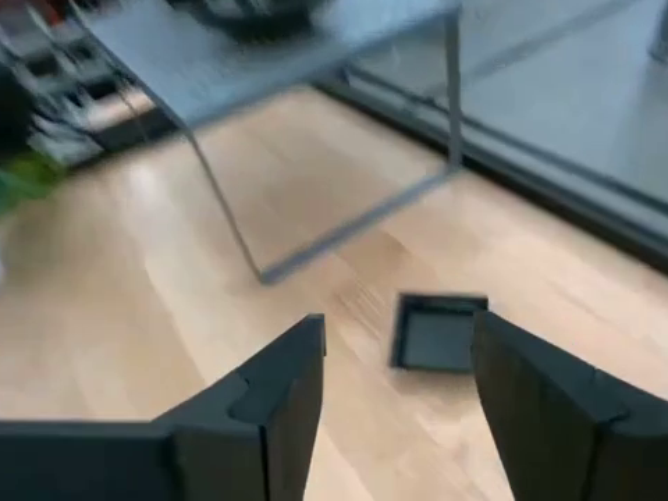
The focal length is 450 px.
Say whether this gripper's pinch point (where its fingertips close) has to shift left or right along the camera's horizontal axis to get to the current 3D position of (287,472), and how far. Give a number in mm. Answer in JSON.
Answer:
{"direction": "left", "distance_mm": 22}

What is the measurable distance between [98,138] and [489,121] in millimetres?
1877

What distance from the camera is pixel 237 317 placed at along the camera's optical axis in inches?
14.04

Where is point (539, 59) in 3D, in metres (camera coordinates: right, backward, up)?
(1.146, -2.462, 1.068)

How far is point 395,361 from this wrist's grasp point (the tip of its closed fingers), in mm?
195

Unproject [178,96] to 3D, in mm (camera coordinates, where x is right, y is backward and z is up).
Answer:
(-100, -296, 100)

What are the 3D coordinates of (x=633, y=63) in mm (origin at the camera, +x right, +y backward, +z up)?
(1555, -2260, 971)

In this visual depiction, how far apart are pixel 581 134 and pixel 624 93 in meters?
0.421

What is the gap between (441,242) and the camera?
0.376 metres

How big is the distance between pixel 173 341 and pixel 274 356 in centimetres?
29.9

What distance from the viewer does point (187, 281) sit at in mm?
396

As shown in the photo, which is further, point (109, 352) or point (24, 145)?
point (24, 145)

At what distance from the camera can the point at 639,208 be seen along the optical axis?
1516 mm

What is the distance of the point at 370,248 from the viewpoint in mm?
387

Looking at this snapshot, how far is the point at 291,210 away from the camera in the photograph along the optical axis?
442 millimetres

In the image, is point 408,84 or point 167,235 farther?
point 408,84

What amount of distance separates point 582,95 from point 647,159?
1.871ft

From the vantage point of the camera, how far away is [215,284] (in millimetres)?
388

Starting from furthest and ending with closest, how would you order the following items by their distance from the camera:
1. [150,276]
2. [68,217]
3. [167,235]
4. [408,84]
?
1. [408,84]
2. [68,217]
3. [167,235]
4. [150,276]

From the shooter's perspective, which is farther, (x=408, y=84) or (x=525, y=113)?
(x=408, y=84)

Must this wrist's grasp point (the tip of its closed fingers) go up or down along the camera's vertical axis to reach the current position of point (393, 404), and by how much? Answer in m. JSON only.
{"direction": "down", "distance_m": 0.078}

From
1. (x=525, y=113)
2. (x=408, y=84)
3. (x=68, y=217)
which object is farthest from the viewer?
(x=408, y=84)

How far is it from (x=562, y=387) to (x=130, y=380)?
33.1 cm

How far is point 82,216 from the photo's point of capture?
49.9 centimetres

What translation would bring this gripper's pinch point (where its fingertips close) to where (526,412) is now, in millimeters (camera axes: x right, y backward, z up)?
(19, 32, -9)

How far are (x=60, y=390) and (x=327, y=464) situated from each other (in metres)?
0.211

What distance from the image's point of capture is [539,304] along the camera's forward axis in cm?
31.6
